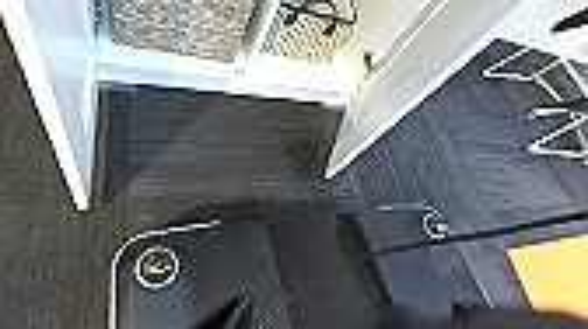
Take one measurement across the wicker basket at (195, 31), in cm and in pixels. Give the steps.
Actual size ≈ 30.9 cm
Edge pixels: (113, 31), (243, 31)
Apparent size = 243 − 113 = 130 px
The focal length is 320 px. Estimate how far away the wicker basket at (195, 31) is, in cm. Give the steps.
Distance = focal length × actual size / apparent size = 320 × 30.9 / 130 = 76.1 cm
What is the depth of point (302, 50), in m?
1.011
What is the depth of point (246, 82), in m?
0.953
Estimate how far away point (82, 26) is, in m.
0.552
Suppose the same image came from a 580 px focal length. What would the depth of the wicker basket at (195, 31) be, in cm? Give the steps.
Distance = focal length × actual size / apparent size = 580 × 30.9 / 130 = 137.9 cm
